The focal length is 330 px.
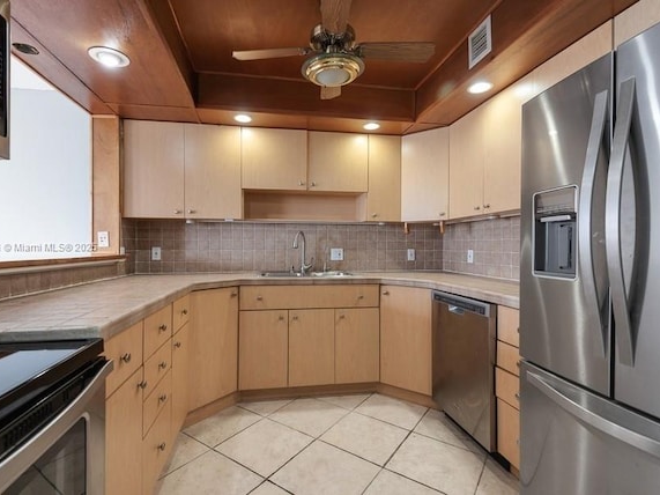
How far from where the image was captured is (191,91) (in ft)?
7.09

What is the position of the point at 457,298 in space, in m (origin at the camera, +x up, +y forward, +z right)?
(-0.31, 2.02, 0.75)

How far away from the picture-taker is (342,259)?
306 centimetres

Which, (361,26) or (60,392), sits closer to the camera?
(60,392)

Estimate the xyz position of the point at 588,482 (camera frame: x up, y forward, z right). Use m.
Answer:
(-0.70, 1.03, 0.77)

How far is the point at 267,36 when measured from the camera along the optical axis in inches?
77.3

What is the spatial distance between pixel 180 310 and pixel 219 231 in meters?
1.13

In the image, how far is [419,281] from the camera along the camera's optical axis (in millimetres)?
2332

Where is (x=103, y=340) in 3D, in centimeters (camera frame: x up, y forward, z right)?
(-27, 95, -66)

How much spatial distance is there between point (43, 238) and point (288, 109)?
6.00 feet

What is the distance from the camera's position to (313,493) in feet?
5.02

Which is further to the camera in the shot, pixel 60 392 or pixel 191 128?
pixel 191 128

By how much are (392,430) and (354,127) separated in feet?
7.22

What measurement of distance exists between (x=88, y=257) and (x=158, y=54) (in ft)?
4.13

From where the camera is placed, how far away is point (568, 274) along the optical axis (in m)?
1.15

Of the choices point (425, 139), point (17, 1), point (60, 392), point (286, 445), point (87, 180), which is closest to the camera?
point (60, 392)

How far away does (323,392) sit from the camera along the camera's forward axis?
8.22ft

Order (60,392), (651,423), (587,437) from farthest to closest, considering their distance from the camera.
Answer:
(587,437)
(651,423)
(60,392)

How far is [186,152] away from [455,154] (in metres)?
2.05

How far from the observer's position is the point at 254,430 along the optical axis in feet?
6.61

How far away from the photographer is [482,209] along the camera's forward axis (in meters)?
2.23

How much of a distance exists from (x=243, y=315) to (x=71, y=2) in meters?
1.85

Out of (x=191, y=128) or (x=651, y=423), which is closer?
(x=651, y=423)
